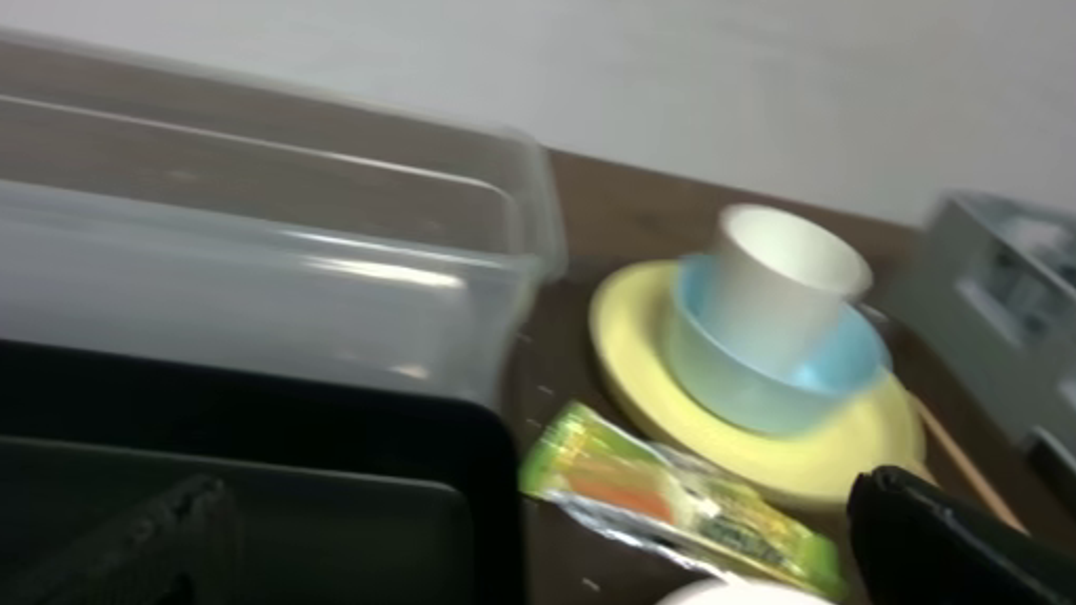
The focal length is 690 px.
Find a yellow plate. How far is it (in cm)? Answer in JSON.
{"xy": [803, 466], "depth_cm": 34.3}
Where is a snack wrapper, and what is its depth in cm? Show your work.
Pixel: (641, 492)
Edges: (537, 443), (842, 587)
Size in the image = sqrt((842 - 537)**2 + (587 - 443)**2) = 337 px
Real size ~ 14.4 cm
Depth = focal length * real size / size in the image = 690 * 14.4 / 337 = 29.5 cm
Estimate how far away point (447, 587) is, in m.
0.250
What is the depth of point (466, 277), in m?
0.252
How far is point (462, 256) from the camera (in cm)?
25.0
